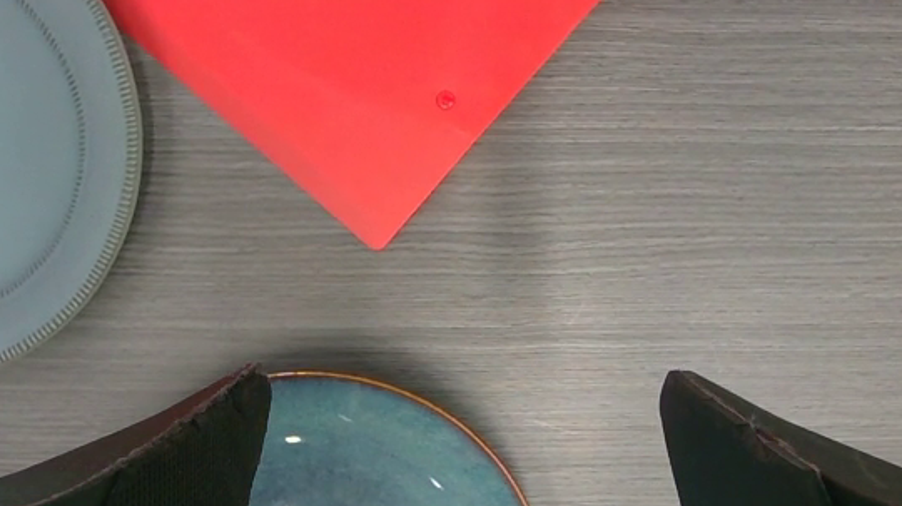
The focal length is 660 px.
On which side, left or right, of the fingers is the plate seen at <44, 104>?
Left
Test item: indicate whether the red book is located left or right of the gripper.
Left
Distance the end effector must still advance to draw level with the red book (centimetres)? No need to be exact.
20 cm
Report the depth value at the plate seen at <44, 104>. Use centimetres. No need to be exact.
29 cm
